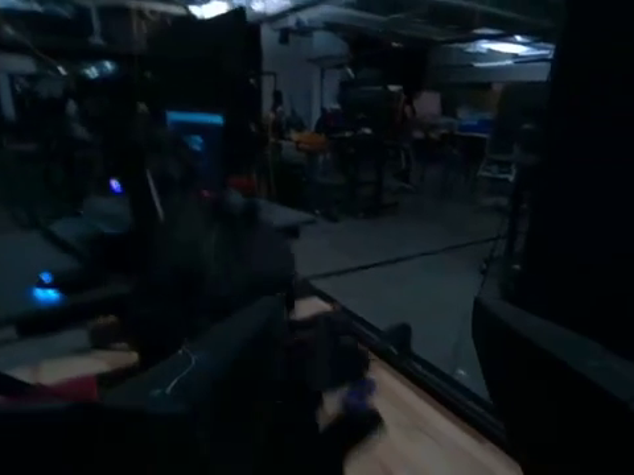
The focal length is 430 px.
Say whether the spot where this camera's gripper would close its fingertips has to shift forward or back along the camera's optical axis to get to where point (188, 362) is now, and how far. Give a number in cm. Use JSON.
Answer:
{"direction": "back", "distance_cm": 3.8}

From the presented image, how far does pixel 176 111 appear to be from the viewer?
1263mm

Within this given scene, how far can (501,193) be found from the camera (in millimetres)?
4930

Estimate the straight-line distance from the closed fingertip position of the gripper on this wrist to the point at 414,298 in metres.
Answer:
2.916

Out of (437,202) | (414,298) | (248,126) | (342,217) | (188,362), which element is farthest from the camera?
(437,202)

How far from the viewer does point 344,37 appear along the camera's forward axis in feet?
17.756

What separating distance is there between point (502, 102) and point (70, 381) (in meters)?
3.347

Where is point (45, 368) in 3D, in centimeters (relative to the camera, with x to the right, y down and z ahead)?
(-46.5, 22.6, 75.5)

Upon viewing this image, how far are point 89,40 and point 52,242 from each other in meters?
4.558

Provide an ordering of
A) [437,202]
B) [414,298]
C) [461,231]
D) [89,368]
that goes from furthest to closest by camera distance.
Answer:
[437,202] > [461,231] > [414,298] > [89,368]

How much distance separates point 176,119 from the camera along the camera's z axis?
1267 mm

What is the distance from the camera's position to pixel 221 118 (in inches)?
42.20

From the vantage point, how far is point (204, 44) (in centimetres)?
110.2

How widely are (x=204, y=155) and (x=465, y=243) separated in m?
3.446

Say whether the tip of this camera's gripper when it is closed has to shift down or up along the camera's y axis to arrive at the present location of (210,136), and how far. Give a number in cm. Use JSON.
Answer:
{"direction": "up", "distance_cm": 27.9}

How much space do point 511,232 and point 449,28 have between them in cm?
305.1

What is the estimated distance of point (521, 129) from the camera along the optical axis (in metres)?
2.937

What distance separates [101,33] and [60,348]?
501.7 centimetres

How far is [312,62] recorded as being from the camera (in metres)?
5.413

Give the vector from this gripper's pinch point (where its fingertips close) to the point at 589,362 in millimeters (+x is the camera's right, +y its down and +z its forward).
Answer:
(28, 2, -41)

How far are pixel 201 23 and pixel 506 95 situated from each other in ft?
8.974

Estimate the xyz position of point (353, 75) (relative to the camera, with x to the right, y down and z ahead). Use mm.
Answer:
(473, -2061, 5429)

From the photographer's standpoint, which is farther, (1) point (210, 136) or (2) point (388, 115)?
(2) point (388, 115)

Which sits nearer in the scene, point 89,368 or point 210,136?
point 89,368

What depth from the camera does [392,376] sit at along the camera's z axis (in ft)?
2.436

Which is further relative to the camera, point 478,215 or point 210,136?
point 478,215

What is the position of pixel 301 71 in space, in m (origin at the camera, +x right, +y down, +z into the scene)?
(-0.181, -2.091, 5.413)
